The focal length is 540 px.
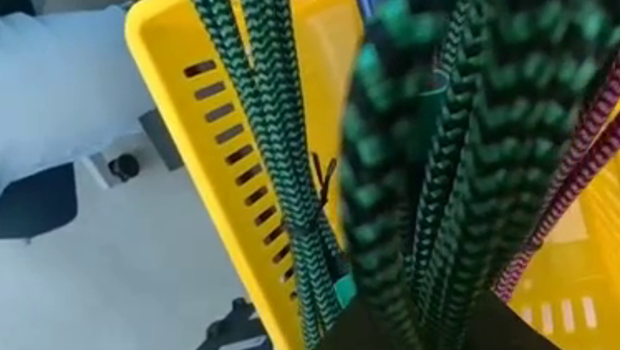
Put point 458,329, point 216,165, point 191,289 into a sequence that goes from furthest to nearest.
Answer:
point 191,289 → point 216,165 → point 458,329

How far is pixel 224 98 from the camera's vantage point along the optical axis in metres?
0.167

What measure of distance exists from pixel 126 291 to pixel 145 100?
0.957m

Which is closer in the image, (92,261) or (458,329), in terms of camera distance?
(458,329)

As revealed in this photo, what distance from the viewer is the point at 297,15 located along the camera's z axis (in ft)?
0.600

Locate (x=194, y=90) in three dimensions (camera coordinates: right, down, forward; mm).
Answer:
(-32, -24, 159)

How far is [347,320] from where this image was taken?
7.8cm

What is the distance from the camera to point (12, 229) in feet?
2.328

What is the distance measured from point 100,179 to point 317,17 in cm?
117.7

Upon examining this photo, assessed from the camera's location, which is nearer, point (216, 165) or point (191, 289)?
point (216, 165)

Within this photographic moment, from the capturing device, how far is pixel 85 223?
53.73 inches

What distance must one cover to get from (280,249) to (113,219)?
123.9cm

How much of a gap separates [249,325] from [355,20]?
1.006ft

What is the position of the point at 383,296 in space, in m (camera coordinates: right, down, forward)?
(0.009, 0.015, 0.066)

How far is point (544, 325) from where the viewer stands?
0.176 metres

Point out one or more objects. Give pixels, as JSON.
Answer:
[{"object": "green-black braided cable", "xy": [411, 95]}, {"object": "yellow basket", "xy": [612, 256]}]

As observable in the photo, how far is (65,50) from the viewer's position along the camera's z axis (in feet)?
1.806

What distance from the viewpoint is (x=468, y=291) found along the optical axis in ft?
0.226
